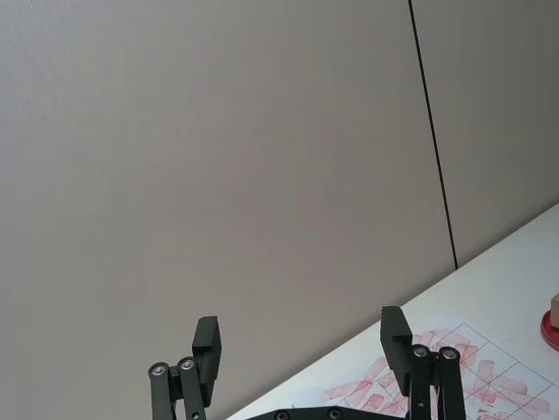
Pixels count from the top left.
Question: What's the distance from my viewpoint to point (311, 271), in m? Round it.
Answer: 0.43 metres.

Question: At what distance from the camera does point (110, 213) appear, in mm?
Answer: The depth is 332 millimetres.

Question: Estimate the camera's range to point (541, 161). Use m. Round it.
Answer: Its depth is about 0.58 metres.

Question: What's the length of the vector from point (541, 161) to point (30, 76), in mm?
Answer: About 640 millimetres apart.

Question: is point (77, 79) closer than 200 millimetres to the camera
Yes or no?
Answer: No.

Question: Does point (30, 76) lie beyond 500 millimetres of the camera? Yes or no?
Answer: No.

